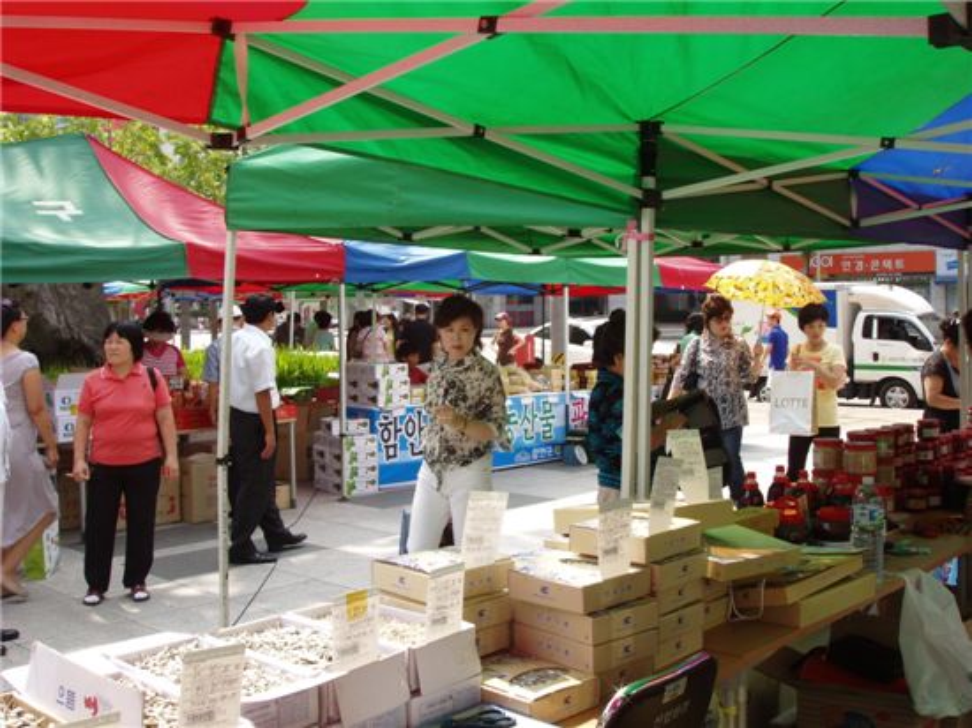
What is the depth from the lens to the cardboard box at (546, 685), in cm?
241.6
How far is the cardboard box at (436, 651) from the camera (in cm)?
226.8
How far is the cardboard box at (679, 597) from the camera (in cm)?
280.3
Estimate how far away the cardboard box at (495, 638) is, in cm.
267.2
